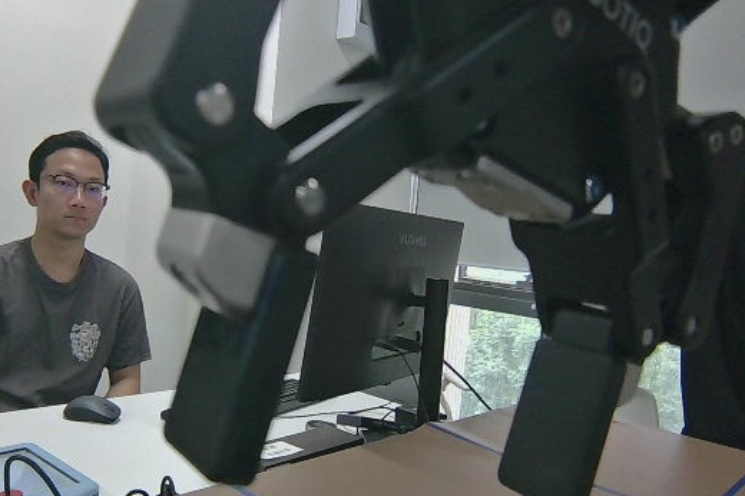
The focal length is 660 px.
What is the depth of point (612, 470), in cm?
93.6
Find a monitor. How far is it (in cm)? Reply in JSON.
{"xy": [383, 257], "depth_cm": 112.4}
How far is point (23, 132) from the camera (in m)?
2.24
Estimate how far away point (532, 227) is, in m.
0.16
